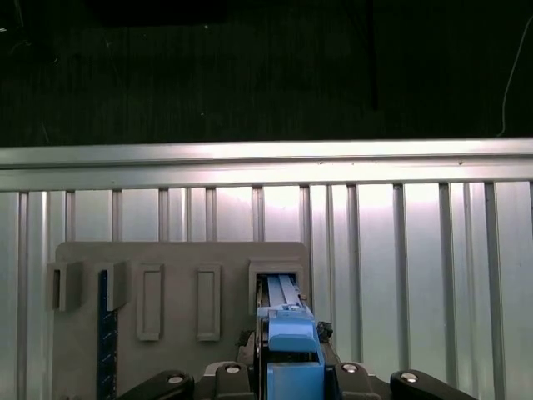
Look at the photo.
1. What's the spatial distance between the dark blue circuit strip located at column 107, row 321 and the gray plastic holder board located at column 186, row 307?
about 5.9 cm
